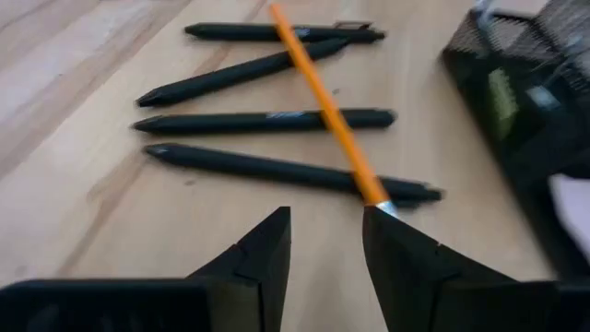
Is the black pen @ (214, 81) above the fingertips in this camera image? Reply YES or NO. YES.
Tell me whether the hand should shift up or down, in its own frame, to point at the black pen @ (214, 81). It's up in the gripper's frame.
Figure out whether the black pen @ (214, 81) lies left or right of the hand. Left!
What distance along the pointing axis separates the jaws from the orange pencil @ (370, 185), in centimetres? Approx. 2.5 centimetres.
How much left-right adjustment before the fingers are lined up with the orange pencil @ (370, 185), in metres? Close to 0.022 metres right.
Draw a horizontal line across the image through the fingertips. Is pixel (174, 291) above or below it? In the image, pixel (174, 291) is below the fingertips.
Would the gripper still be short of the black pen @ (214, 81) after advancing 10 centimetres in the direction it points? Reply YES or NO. NO
